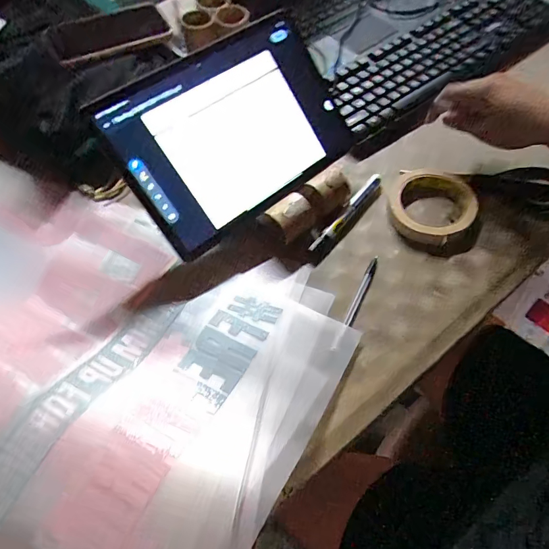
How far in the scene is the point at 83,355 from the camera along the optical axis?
1.244 ft

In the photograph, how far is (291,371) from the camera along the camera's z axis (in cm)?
37.3

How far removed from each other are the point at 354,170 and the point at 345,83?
138 millimetres

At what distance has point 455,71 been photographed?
565 millimetres

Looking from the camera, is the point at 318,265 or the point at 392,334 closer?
the point at 392,334

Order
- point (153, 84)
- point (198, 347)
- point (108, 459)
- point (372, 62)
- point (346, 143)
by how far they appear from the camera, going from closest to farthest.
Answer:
point (108, 459), point (198, 347), point (153, 84), point (346, 143), point (372, 62)

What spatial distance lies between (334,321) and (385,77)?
373 millimetres

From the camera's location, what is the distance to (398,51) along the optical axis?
0.592 metres

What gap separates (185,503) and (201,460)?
0.031 m

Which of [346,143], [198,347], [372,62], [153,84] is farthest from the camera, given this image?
[372,62]

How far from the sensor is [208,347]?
1.269ft

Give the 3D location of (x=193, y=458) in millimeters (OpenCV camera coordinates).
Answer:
(-63, 144, 312)

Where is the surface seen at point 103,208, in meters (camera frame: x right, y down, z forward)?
(-0.200, -0.077, 0.490)

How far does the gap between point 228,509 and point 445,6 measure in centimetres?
74.4

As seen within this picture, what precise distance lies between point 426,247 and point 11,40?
22.76 inches

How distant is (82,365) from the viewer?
36.9 centimetres

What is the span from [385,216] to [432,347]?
168 mm

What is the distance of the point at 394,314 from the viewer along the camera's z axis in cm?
40.6

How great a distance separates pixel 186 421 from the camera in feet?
1.104

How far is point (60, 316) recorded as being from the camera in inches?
16.31

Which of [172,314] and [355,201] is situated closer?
[172,314]

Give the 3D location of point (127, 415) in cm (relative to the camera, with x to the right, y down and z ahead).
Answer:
(-12.2, 11.8, 33.8)

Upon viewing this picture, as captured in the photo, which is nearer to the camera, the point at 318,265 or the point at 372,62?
the point at 318,265
